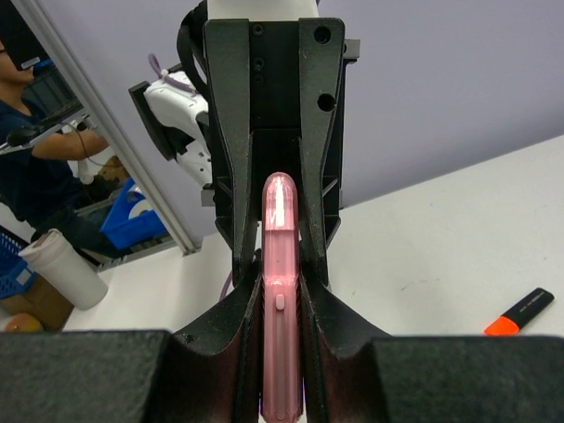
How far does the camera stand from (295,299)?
0.380 feet

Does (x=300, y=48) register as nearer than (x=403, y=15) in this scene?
Yes

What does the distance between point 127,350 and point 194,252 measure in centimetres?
86.1

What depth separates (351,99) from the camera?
72.2 centimetres

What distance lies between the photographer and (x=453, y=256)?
59.7cm

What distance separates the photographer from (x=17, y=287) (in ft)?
6.806

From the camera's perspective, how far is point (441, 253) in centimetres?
61.0

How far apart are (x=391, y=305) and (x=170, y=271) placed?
508mm

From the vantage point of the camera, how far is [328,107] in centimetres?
17.3

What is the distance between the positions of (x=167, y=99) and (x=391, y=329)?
17.26 inches

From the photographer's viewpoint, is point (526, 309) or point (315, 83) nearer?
point (315, 83)

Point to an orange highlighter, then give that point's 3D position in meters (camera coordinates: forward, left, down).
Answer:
[524, 310], at (0.468, -0.317, 0.130)

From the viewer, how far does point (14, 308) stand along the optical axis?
2149 mm

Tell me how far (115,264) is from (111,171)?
0.596m

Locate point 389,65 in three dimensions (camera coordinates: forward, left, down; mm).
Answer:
(690, -204, -276)

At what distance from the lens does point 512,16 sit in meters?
0.654

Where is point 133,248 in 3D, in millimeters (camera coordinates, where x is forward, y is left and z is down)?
(1115, 454, 114)

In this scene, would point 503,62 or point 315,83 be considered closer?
point 315,83
